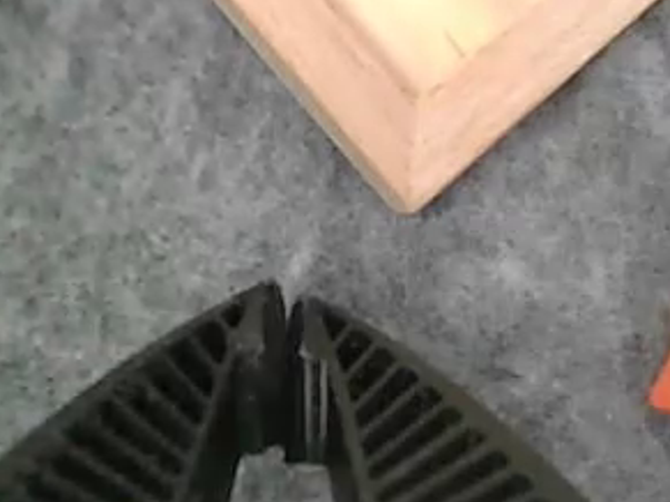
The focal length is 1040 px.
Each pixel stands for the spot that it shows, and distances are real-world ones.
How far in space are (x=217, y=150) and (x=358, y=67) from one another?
2.2 centimetres

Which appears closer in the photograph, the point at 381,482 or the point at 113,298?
the point at 381,482

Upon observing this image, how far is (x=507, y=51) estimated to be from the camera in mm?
140

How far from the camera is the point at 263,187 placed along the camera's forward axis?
138 mm

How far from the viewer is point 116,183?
13.4 cm

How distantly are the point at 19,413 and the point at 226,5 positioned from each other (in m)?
0.06

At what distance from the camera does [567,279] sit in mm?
145

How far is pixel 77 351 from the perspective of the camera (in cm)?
13.5

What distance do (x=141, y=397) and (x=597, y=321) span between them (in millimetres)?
68

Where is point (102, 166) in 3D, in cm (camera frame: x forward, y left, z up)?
(13.4, 3.0, 1.1)

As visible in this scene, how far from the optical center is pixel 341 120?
0.428 feet

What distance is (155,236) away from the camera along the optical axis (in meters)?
0.14

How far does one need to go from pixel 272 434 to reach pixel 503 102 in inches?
2.14

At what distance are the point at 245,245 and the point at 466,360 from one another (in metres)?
0.03

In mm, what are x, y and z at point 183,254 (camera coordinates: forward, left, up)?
(136, 20, 0)

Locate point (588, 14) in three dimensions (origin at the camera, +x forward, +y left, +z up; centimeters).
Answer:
(14.2, -3.5, 3.2)

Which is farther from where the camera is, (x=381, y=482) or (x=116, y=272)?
(x=116, y=272)

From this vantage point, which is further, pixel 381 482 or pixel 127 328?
pixel 127 328

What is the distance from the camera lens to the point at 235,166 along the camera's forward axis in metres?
0.14

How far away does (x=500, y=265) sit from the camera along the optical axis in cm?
14.3
